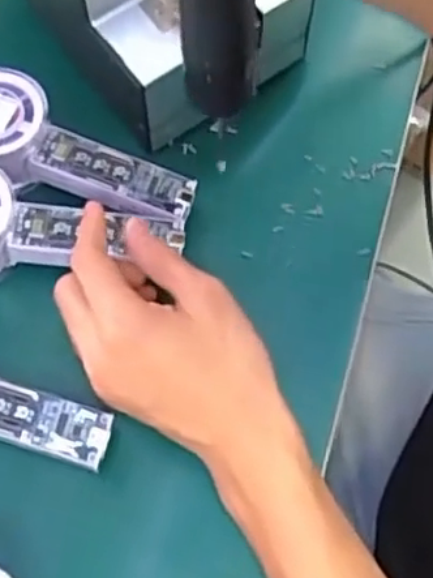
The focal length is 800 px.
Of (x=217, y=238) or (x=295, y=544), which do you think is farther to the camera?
(x=217, y=238)

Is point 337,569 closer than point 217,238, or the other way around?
point 337,569

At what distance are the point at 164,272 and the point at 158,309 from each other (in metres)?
0.025

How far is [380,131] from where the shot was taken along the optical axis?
537mm

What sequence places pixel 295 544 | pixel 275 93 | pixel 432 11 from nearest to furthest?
1. pixel 432 11
2. pixel 295 544
3. pixel 275 93

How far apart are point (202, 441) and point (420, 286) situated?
89.8 centimetres

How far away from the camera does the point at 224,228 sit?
0.532 meters

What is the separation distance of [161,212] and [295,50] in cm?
14.0

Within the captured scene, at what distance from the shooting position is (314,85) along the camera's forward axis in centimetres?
51.7

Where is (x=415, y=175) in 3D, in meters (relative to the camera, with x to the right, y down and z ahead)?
(0.313, -0.181, 1.270)

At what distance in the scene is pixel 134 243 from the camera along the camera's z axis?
0.424 metres

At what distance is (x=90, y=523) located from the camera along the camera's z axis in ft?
1.528

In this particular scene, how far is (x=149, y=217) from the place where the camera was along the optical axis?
17.60 inches

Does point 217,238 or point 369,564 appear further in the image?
point 217,238

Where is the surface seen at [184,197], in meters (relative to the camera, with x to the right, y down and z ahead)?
(-0.018, -0.051, 0.448)

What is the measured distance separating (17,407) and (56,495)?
0.080 m

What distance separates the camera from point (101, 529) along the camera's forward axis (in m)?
0.466

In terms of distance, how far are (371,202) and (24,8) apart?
0.898ft

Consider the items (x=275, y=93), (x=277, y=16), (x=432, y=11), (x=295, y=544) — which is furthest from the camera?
(x=275, y=93)

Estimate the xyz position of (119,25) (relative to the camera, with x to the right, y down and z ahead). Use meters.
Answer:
(-0.055, -0.148, 0.433)

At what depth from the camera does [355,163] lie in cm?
48.6

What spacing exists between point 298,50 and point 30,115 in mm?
173

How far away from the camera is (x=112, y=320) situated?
383mm
